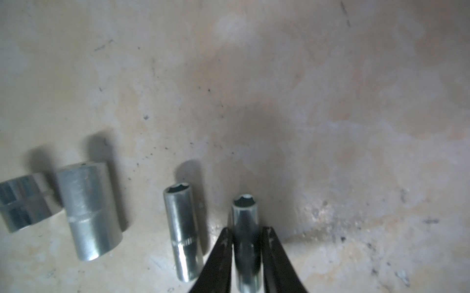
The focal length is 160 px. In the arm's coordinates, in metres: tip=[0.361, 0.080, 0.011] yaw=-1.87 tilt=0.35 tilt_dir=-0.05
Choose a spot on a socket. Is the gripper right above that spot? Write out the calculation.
Socket: at (245, 215)
Where the gripper would land: (242, 236)
Offset right in the image ≈ 0.003 m
Offset up in the image ≈ 0.019 m
Image right, in the arm's axes = (cos(yaw), sin(yaw)) = (cos(-1.87), sin(-1.87)) = (-0.295, -0.956)
Image up, in the arm's axes = (-sin(yaw), cos(yaw)) = (0.956, -0.295)
Move = offset right * image right + offset up * image up = 0.003 * (-0.295, -0.956) + 0.019 * (0.956, -0.295) = (0.017, -0.008) m
Target = tip + move = (0.361, 0.080) + (0.017, -0.008) = (0.378, 0.072) m
Length of the move = sqrt(0.017^2 + (-0.008)^2) = 0.019 m
Lined up (within 0.02 m)? 0.019 < 0.02, so yes
